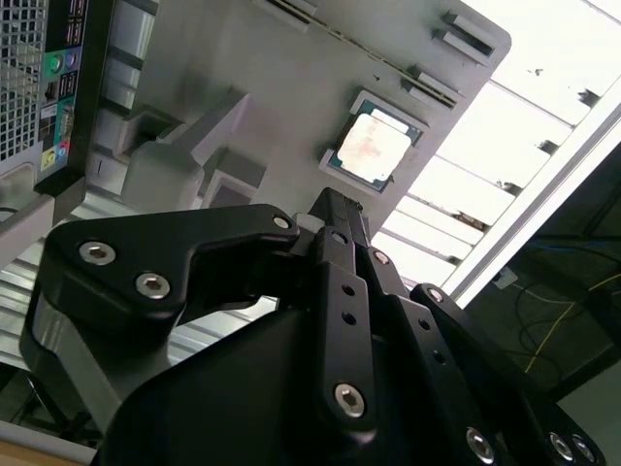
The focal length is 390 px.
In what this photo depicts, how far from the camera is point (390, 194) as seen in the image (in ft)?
1.018

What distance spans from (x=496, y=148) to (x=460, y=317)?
0.734 ft

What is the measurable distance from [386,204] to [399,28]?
0.423 ft

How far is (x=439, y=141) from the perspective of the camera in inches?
11.24

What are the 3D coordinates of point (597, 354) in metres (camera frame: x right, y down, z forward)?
(1.154, 0.499, 1.521)

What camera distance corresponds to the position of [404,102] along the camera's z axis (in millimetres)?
272

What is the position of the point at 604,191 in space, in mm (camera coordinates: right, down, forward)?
(859, -112, 1105)

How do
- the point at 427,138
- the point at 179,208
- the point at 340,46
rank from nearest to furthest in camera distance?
the point at 179,208, the point at 340,46, the point at 427,138

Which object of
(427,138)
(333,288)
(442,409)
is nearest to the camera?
(442,409)

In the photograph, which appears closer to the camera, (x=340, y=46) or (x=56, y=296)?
(x=56, y=296)

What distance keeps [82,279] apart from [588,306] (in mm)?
1636

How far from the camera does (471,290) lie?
36.4cm

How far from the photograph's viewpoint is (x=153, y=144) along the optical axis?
165 millimetres

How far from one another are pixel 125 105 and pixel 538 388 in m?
0.310

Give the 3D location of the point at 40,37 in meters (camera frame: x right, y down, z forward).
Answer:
(-0.152, -0.109, 0.215)

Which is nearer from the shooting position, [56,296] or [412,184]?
[56,296]

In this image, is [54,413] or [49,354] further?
[54,413]

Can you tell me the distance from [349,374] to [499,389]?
4.9 cm

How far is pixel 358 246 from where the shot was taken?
134 mm

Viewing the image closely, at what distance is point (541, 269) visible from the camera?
1.285 m

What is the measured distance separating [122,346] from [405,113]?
246mm

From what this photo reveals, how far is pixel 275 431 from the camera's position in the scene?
6.2 cm

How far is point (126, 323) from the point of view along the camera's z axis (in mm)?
67
